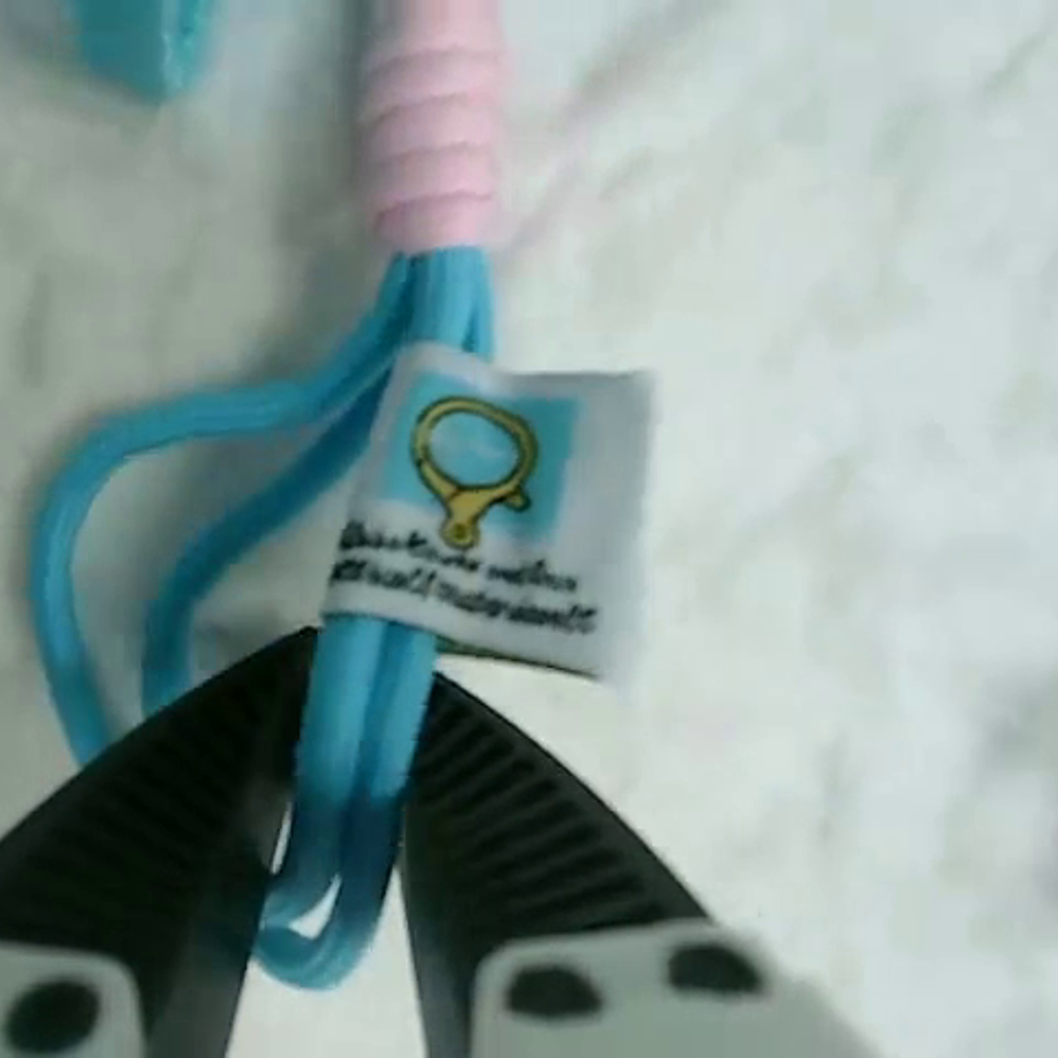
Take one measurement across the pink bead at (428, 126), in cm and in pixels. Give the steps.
True span ≈ 1.7 cm
Edge pixels: (362, 126), (501, 126)
Span in the image = 501 - 362 = 139 px
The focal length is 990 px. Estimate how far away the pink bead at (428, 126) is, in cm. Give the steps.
Distance = focal length · true span / span in the image = 990 · 1.7 / 139 = 12.1 cm
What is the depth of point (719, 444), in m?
0.14
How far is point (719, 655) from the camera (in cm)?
13.8
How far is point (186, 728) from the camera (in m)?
0.11
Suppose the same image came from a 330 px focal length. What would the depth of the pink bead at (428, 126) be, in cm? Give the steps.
Distance = focal length · true span / span in the image = 330 · 1.7 / 139 = 4.0 cm
